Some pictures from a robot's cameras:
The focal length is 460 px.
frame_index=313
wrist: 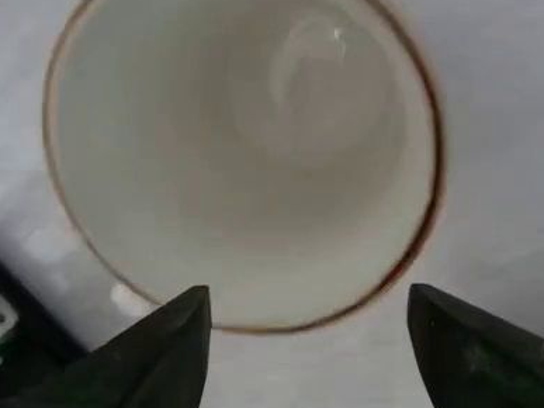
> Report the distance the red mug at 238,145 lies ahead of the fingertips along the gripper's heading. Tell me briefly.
Around 11.2 centimetres forward.
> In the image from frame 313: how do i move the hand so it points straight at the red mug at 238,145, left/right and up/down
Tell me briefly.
2.5 centimetres to the left and 1.8 centimetres up, roughly.
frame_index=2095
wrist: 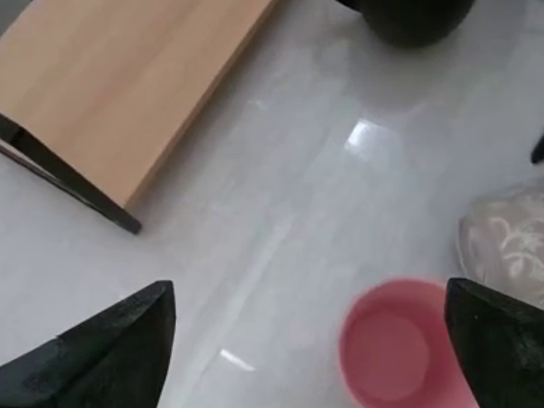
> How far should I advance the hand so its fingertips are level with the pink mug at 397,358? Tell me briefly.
18.8 centimetres.
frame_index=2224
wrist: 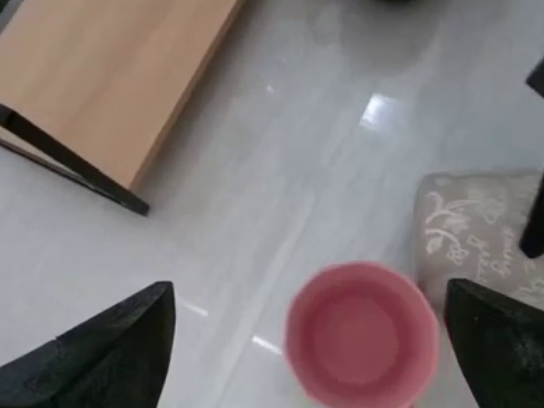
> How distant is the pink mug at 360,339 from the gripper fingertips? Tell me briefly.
That's about 21.4 centimetres.
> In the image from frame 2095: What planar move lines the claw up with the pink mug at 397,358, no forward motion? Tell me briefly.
8.3 centimetres to the right and 15.3 centimetres down, roughly.
